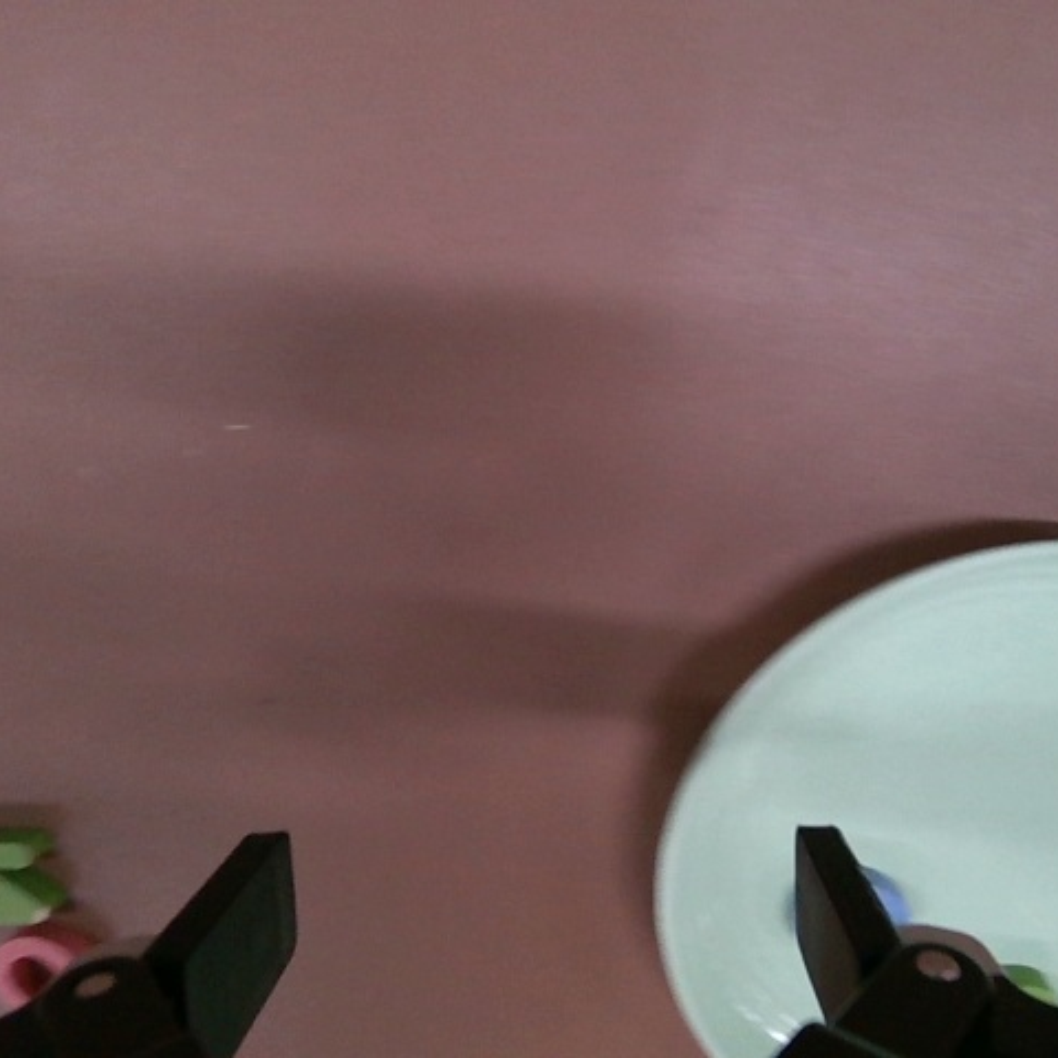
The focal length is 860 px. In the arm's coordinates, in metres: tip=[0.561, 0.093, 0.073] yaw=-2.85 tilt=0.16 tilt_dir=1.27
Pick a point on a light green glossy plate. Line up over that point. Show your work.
Light green glossy plate: at (1037, 750)
Where the gripper would land: (583, 677)
Gap right in the picture ≈ 0.125 m
Gap up in the picture ≈ -0.019 m
Picture right, in the arm's axes = (cos(yaw), sin(yaw)) = (cos(-2.85), sin(-2.85)) = (-0.958, -0.287)
Picture up, in the arm's axes = (-sin(yaw), cos(yaw)) = (0.287, -0.958)
Move = gap right × picture right + gap up × picture up = 0.125 × (-0.958, -0.287) + (-0.019) × (0.287, -0.958) = (-0.125, -0.018) m
Goal = tip + move = (0.561, 0.093) + (-0.125, -0.018) = (0.436, 0.075) m
Length of the move = √((-0.125)² + (-0.018)²) = 0.126 m
Already lined up (within 0.02 m)? 0.126 ≥ 0.02, so no
